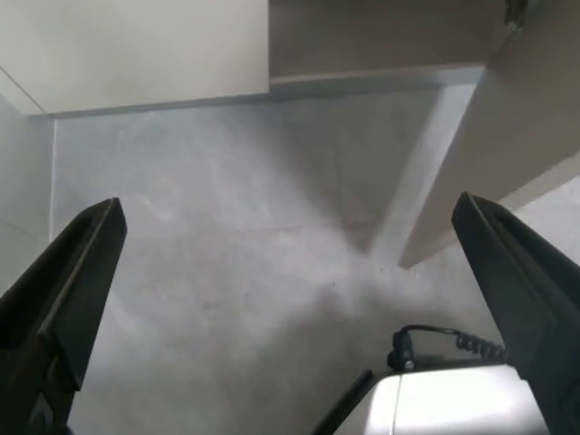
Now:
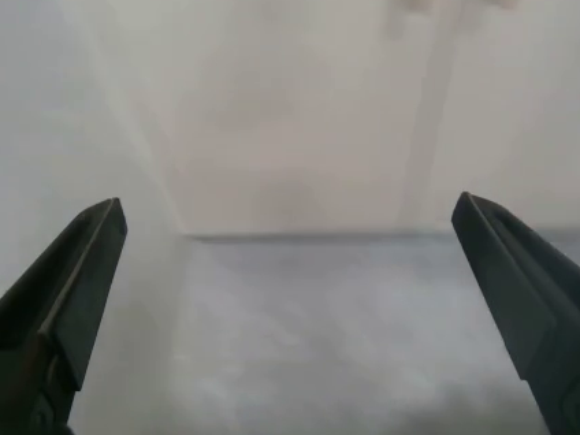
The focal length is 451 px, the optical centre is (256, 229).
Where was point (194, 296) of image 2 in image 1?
[54, 177]
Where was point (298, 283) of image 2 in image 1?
[165, 153]
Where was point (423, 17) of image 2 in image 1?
out of view
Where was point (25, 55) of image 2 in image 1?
out of view
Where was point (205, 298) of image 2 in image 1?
[67, 179]
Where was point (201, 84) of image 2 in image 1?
out of view
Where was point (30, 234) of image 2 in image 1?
out of view
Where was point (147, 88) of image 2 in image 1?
out of view
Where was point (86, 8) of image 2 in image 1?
out of view
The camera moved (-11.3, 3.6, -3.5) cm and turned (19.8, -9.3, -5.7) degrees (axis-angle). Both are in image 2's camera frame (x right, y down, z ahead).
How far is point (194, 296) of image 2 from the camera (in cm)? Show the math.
In image 1: (54, 177)
Lens distortion: small
With the camera's turn undone = (54, 177) rotated by (-19.8, 9.3, 5.7) degrees = (133, 318)
Disparity in x = 133 − 194 = -61 px
Pixels from centre = 133 − 256 = -123 px
Depth = (focal length × move right − pixels from centre × move ahead) / disparity = (451 × (-11.3) − (-123) × (-3.5)) / (-61) = (-5096.3 − 430.5) / (-61) = -5526.8 / (-61) = 90.6 cm
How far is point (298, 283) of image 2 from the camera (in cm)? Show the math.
In image 1: (165, 153)
Lens distortion: small
With the camera's turn undone = (165, 153) rotated by (-19.8, 9.3, 5.7) degrees = (240, 306)
Disparity in x = 240 − 298 = -58 px
Pixels from centre = 240 − 256 = -16 px
Depth = (focal length × move right − pixels from centre × move ahead) / disparity = (451 × (-11.3) − (-16) × (-3.5)) / (-58) = (-5096.3 − 56) / (-58) = -5152.3 / (-58) = 88.8 cm
